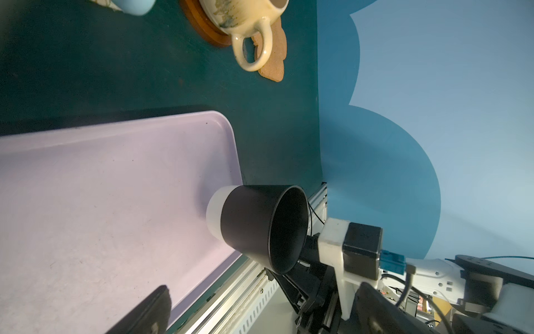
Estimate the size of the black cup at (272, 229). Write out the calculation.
True span ~ 12.3 cm
Endpoints: (209, 229), (308, 229)
Apparent span = 308 - 209 = 99 px
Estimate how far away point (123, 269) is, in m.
0.190
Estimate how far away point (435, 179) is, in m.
0.514
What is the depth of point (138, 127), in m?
0.188
